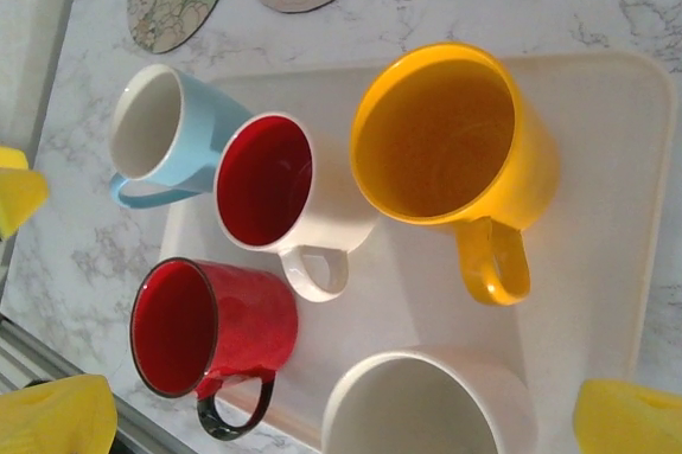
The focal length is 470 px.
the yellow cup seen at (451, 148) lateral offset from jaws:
6.5 centimetres right
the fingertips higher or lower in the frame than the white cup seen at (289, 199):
lower
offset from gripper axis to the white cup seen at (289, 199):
4.2 centimetres left; 6.2 centimetres down
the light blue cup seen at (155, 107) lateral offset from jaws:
14.3 centimetres left
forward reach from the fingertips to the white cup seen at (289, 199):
26.0 centimetres
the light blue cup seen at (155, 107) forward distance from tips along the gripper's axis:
28.1 centimetres
